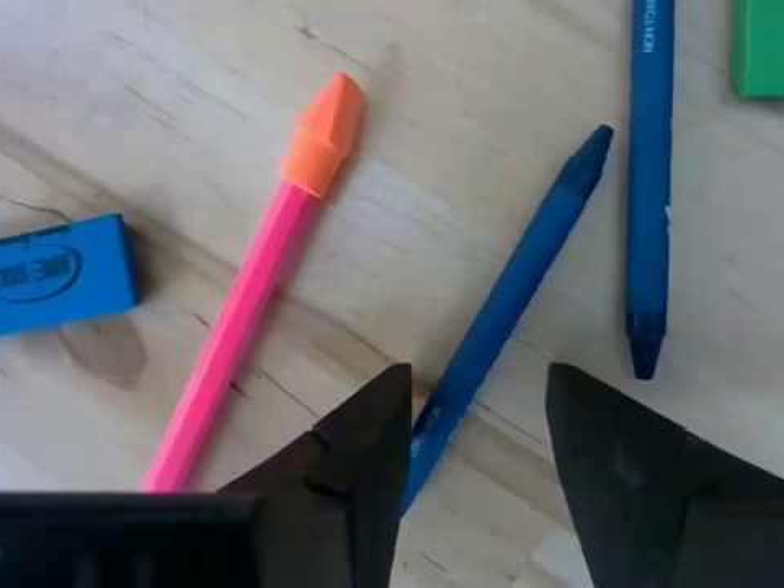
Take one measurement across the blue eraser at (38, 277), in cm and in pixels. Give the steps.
Actual size ~ 1.8 cm
Opposite edges: (29, 234), (49, 325)
Apparent size = sqrt((49 - 29)**2 + (325 - 234)**2) = 93 px
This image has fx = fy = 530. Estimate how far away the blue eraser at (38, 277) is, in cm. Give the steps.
Distance from the camera = focal length * actual size / apparent size = 530 * 1.8 / 93 = 10.3 cm
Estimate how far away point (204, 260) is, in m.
0.104
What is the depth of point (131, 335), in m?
0.106
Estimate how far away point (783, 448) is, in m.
0.097
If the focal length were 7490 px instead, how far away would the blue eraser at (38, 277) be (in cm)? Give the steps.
Distance from the camera = focal length * actual size / apparent size = 7490 * 1.8 / 93 = 145.0 cm
